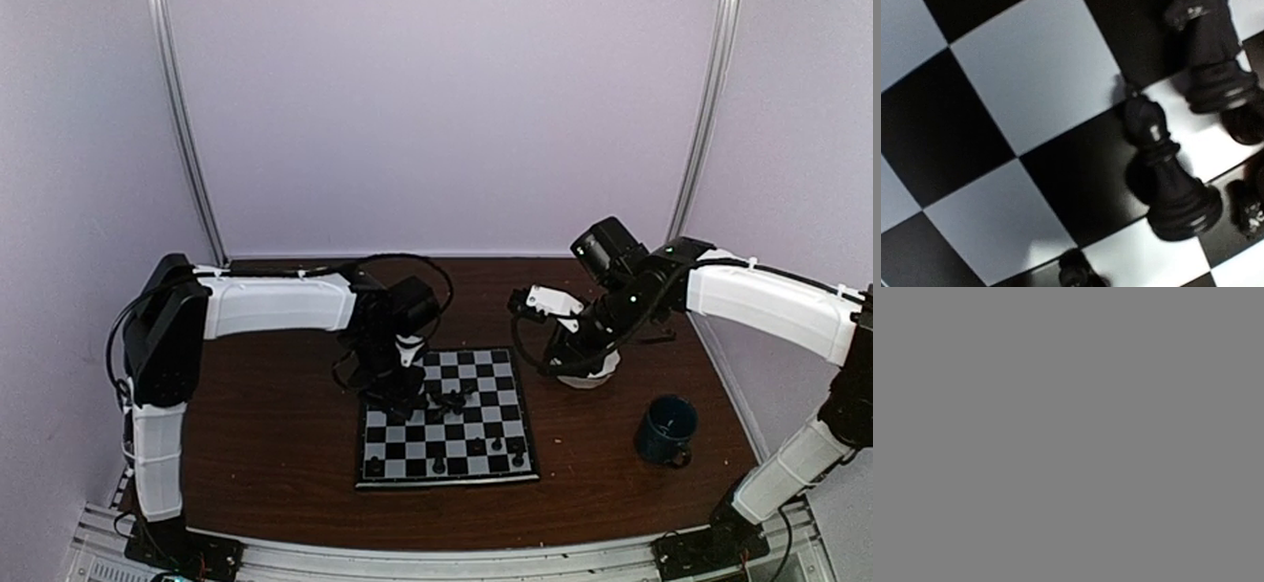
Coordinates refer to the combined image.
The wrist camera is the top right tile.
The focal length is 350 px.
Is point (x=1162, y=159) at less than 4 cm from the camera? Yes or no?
no
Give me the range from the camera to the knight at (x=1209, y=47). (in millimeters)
approx. 69 mm
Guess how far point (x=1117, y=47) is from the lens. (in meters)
approx. 0.08 m
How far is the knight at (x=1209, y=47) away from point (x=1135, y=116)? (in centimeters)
approx. 2 cm
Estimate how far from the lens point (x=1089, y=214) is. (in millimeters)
approx. 93 mm
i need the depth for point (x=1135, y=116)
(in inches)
approx. 3 in
